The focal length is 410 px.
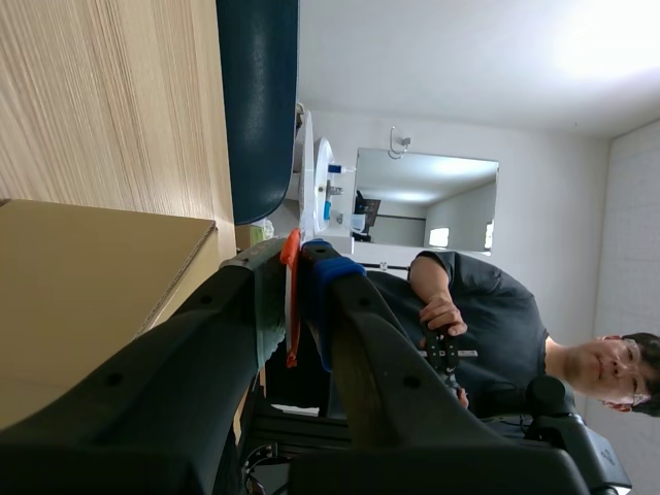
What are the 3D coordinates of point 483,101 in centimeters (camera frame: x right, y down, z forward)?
(83.1, -81.3, 227.3)

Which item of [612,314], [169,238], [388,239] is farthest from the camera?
[388,239]

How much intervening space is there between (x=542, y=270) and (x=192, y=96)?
2656 millimetres

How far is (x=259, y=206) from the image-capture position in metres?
0.606

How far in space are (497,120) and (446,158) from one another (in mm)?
379

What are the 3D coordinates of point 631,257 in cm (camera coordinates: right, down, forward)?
(169.7, 7.1, 229.1)

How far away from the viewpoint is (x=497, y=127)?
2.592m

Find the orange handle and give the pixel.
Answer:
(292,308)

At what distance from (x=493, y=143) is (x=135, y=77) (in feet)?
8.655

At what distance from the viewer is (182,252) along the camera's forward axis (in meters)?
0.168

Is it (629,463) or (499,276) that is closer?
(499,276)

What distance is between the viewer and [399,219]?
2.909 metres

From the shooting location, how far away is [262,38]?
49.9cm

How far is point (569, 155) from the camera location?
8.435 feet

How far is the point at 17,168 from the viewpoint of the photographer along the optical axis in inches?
7.73

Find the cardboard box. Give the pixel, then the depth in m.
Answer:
(92, 278), 0.147 m

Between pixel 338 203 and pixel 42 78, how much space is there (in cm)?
239.5

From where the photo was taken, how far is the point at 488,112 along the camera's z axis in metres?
2.397

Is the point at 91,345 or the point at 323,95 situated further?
the point at 323,95
